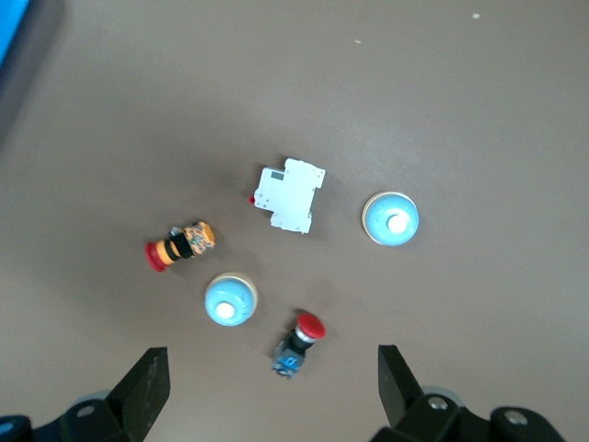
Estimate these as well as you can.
1. Picture-wise, is the white breaker up or down from the red push button? Return JSON.
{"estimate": "up"}
2. How should the gripper move sideways to get away from the red push button: to the left or to the right? Return JSON.
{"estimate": "left"}
